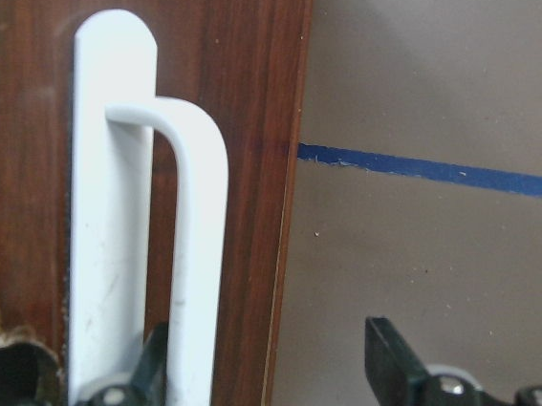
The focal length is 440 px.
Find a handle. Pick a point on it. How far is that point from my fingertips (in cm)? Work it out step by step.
Where the fingertips would meet: pixel (271, 338), depth ≈ 16.0 cm
Handle: pixel (118, 107), depth ≈ 11.6 cm
Forward = object depth - fingertip depth = 11.6 - 16.0 = -4.4 cm
Right of the fingertips ≈ -4.4 cm
Down from the fingertips ≈ -7.6 cm
Distance = sqrt(forward^2 + right^2 + down^2) = sqrt((-4.4)^2 + (-4.4)^2 + (-7.6)^2) = 9.8 cm
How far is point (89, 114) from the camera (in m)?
0.115
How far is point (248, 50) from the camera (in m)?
0.191
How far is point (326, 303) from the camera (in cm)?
26.7
